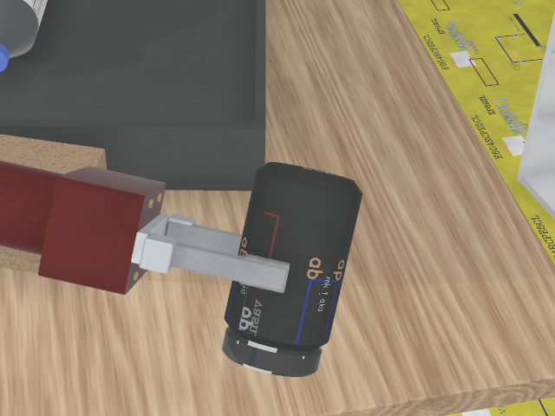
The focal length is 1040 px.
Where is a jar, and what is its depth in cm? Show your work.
Position in the image: (316, 255)
Endpoints: (267, 373), (312, 169)
Apparent span = sqrt((312 - 267)^2 + (373 - 169)^2) = 209 px
Actual span ≈ 11.7 cm
Distance from the camera = focal length * actual span / apparent span = 1040 * 11.7 / 209 = 58.2 cm
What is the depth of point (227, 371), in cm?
83.6
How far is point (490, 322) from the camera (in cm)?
88.2
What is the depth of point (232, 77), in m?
1.143
